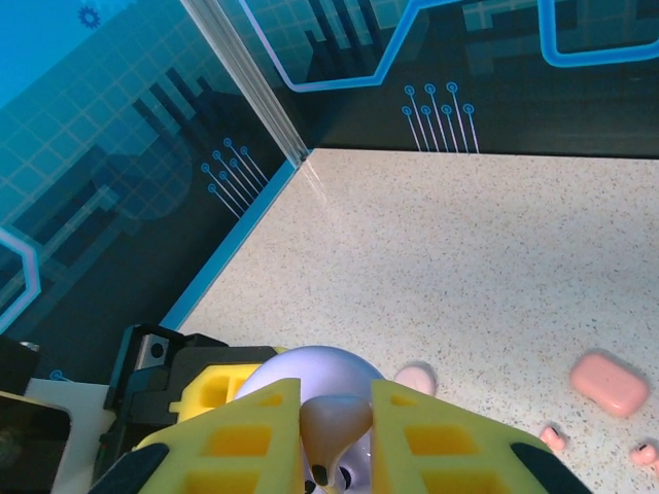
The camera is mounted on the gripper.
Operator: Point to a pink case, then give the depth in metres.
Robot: (610, 383), 0.378 metres
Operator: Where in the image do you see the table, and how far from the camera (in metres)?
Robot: (443, 237), 0.599 metres
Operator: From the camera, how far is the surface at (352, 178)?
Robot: 0.782 metres
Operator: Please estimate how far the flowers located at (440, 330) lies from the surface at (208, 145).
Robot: I can't find the flowers in this picture.
